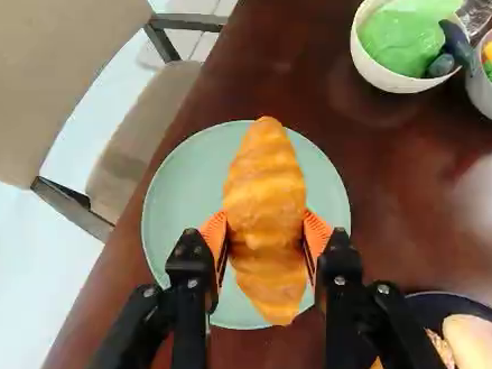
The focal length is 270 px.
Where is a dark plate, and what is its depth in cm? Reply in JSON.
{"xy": [432, 307], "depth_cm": 31.6}
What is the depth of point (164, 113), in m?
0.72
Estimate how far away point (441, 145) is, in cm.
39.8
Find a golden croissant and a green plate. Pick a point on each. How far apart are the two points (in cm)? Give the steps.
Golden croissant: pixel (266, 190), depth ~ 17.0 cm
Green plate: pixel (183, 195), depth ~ 35.2 cm
Difference across the image ~ 11.0 cm
Depth difference = 35.2 - 17.0 = 18.2 cm
Total distance = sqrt(difference across the image**2 + depth difference**2) = sqrt(11.0**2 + 18.2**2) = 21.3 cm
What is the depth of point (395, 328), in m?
0.10
